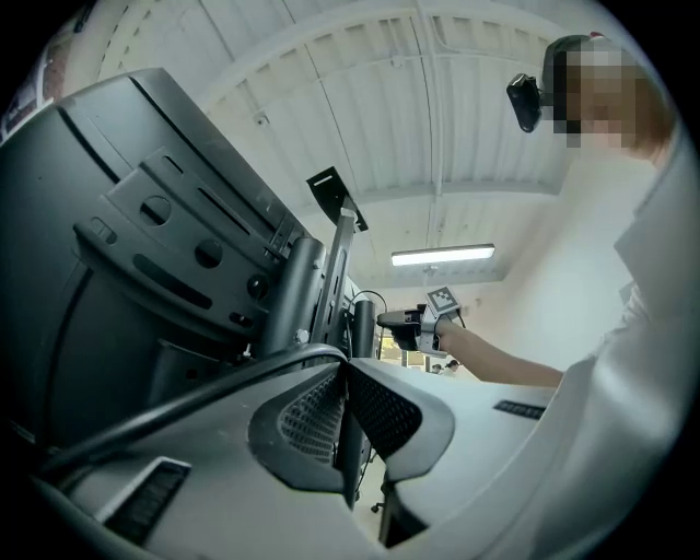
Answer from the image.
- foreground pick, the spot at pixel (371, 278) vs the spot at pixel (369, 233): spot at pixel (369, 233)
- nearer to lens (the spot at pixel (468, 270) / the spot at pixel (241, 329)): spot at pixel (241, 329)
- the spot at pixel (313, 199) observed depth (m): 1.81
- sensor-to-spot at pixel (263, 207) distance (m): 0.32
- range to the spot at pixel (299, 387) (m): 0.07
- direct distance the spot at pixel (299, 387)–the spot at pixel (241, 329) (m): 0.12
